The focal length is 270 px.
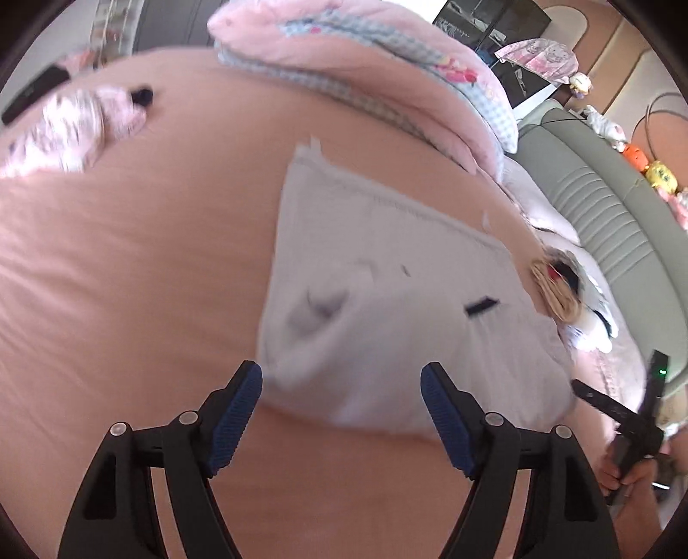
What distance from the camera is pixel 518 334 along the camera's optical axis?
0.268m

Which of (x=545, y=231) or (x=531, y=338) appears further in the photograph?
(x=545, y=231)

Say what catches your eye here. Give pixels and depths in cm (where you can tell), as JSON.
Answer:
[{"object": "pink bed sheet", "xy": [129, 280], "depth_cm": 13.7}, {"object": "pale grey garment", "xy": [387, 310]}, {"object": "padded grey headboard", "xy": [602, 224]}, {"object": "crumpled floral garment", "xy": [73, 129]}]

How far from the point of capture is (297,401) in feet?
0.443

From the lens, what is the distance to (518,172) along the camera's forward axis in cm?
87.9

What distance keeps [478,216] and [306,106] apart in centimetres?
40.4

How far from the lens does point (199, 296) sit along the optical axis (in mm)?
155

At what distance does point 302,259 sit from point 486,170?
2.349ft

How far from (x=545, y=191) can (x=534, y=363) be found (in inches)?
43.13

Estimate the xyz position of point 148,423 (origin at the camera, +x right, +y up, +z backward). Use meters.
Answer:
(-0.103, -0.070, -0.101)

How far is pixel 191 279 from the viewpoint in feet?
0.520

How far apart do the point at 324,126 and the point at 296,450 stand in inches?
18.25

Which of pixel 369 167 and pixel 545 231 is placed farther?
pixel 545 231

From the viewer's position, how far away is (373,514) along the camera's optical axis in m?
0.117

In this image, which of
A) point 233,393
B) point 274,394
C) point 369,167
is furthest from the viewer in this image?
point 369,167

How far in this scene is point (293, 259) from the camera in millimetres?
200

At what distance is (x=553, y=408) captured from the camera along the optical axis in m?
0.214

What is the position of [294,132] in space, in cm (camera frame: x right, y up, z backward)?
(-6.9, 24.1, -34.0)
